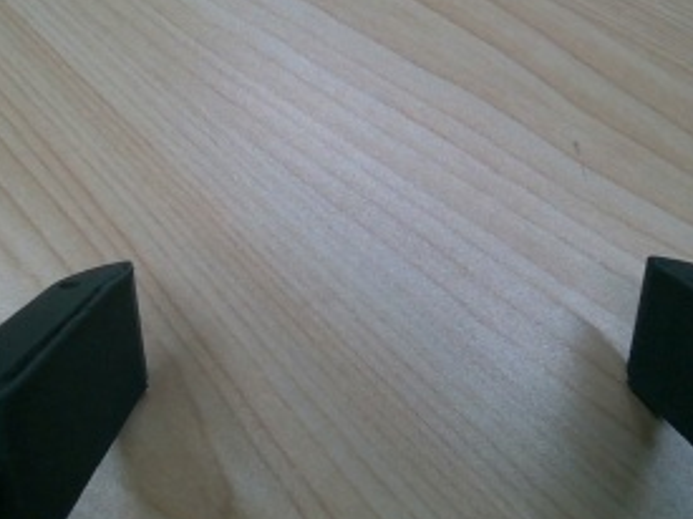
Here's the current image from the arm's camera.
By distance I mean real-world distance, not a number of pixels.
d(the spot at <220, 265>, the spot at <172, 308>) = 1.2 centimetres
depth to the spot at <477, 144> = 12.3 centimetres
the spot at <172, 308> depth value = 10.5 centimetres
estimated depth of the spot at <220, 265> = 10.9 centimetres
